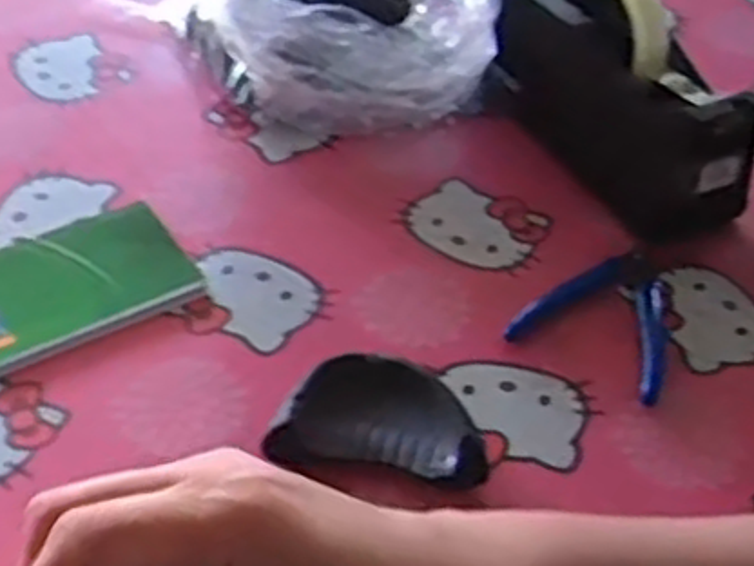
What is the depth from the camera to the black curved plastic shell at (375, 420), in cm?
56.7
